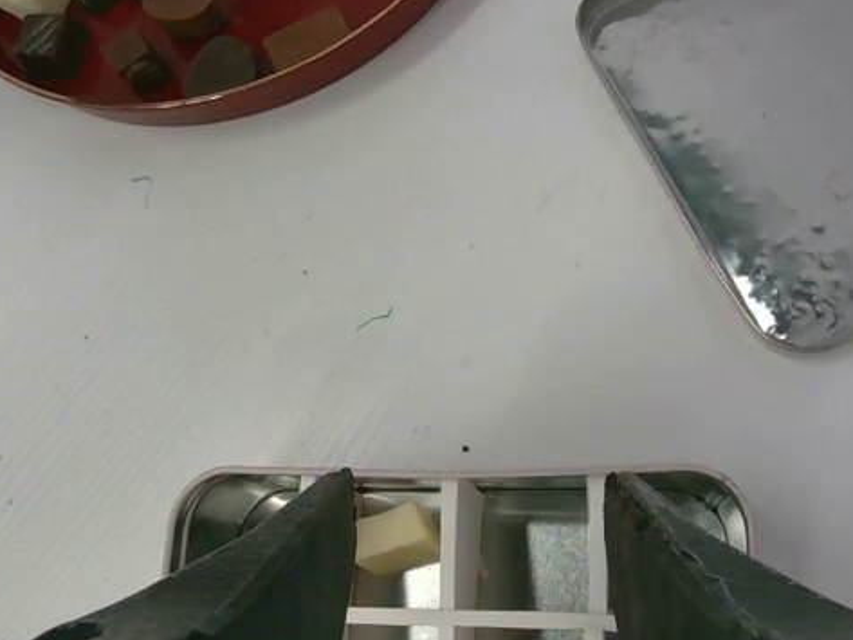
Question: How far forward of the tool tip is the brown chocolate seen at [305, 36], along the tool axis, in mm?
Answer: Approximately 252 millimetres.

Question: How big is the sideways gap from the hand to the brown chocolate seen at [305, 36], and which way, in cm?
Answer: Left 7.6 centimetres.

